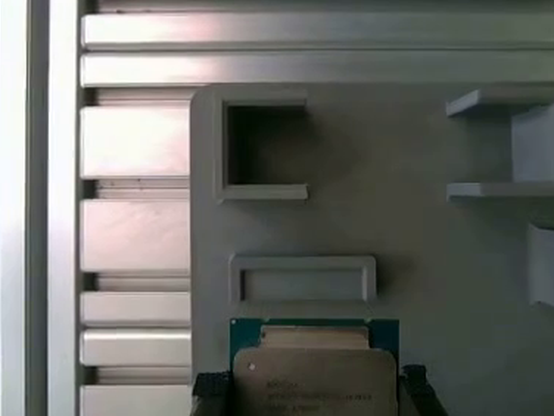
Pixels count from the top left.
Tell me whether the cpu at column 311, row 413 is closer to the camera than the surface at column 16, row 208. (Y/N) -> Y
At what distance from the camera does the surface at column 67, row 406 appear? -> 257 millimetres
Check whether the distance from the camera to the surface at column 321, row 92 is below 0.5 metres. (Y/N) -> Y
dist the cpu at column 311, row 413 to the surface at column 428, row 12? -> 176 millimetres
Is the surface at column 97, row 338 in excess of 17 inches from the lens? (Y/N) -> N
